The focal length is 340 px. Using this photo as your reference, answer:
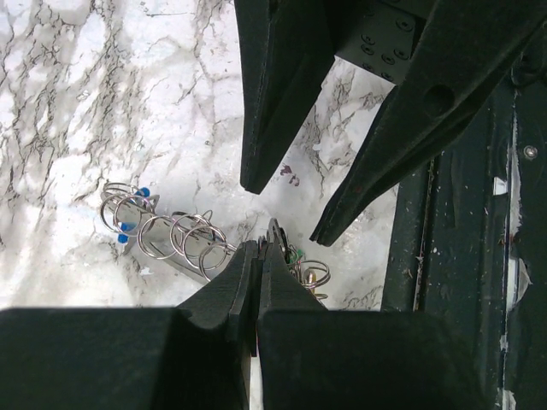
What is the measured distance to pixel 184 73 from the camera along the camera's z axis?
0.292 m

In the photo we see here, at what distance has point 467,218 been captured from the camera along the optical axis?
0.272 m

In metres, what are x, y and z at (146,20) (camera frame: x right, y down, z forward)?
(-0.119, -0.174, 0.305)

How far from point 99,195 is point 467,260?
0.293m

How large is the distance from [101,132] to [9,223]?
9.6 centimetres

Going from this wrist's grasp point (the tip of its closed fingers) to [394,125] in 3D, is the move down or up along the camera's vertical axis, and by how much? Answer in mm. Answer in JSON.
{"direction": "up", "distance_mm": 45}

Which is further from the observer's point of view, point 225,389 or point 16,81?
point 16,81

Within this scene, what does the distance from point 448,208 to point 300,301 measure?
235mm

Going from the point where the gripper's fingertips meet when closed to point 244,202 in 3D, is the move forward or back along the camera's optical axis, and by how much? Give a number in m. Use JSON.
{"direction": "forward", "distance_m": 0.115}

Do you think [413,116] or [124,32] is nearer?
[413,116]

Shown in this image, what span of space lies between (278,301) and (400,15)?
10.1 centimetres

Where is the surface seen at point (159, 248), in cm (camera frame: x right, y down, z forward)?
(-8.7, 2.9, 24.8)

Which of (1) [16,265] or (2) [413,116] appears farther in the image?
(1) [16,265]

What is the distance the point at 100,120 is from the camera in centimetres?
27.6

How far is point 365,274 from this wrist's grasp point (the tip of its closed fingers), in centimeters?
13.2

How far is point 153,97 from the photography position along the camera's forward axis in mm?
284

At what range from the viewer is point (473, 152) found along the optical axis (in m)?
0.288

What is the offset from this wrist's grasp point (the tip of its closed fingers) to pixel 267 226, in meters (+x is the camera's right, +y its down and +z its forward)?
(0.000, -0.005, 0.109)

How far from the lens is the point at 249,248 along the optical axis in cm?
13.6

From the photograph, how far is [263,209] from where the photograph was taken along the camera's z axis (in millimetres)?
263

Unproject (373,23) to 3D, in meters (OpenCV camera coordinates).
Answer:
(0.036, -0.069, 0.123)

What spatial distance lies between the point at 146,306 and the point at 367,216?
17.9 centimetres

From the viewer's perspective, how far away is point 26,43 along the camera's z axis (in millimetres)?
292

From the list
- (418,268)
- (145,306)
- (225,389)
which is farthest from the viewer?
(418,268)

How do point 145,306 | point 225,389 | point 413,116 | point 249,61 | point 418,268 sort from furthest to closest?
1. point 418,268
2. point 145,306
3. point 249,61
4. point 413,116
5. point 225,389

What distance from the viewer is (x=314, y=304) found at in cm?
8.2
